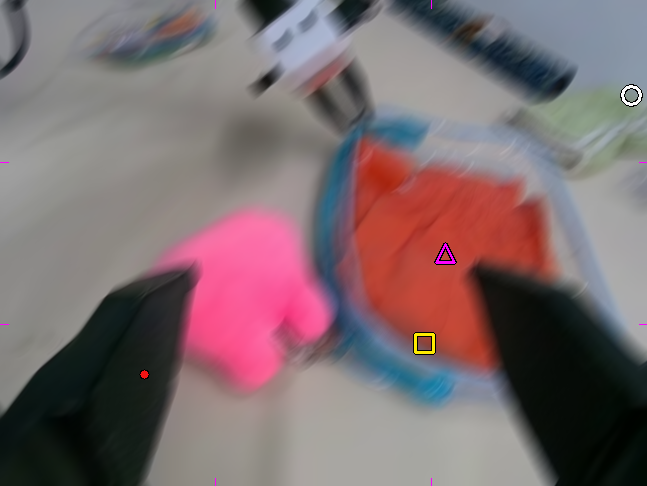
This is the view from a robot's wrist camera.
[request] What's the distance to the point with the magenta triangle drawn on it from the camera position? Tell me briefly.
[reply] Maybe 28.5 centimeters.
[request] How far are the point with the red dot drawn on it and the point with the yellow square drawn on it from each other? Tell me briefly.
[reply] About 19.2 centimeters apart.
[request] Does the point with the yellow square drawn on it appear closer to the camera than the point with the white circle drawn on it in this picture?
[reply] yes
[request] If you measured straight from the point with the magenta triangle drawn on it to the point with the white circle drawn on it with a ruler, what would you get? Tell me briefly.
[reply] Just about 53.8 centimeters.
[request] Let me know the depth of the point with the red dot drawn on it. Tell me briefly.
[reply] Roughly 7.1 centimeters.
